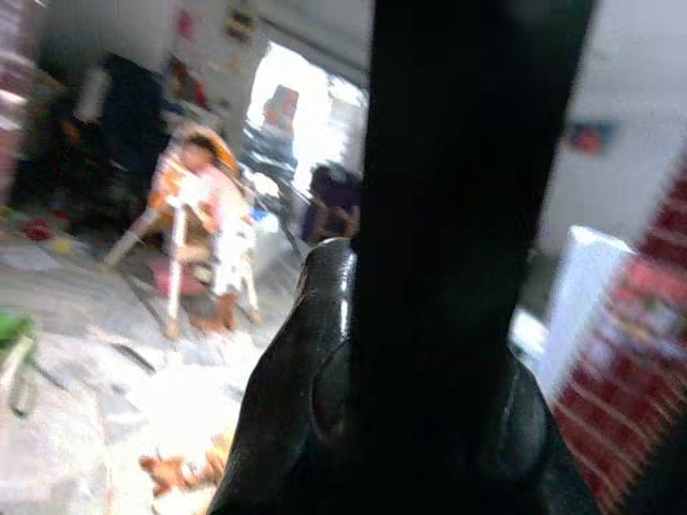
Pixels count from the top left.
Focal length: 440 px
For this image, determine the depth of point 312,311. about 7.5cm
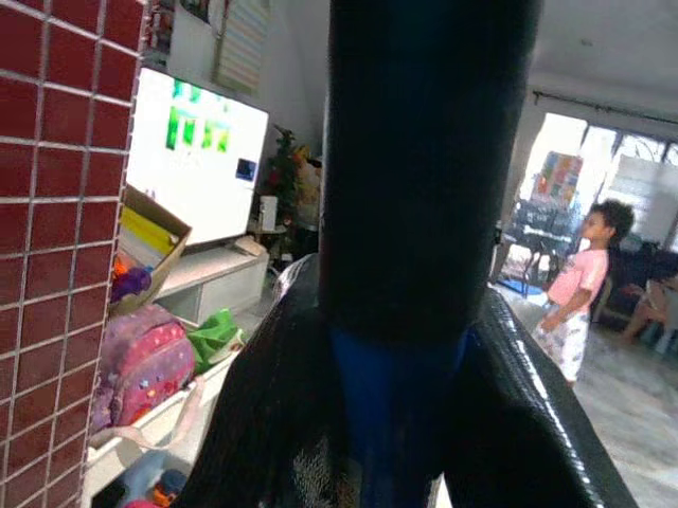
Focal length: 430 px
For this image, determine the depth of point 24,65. about 34.0cm
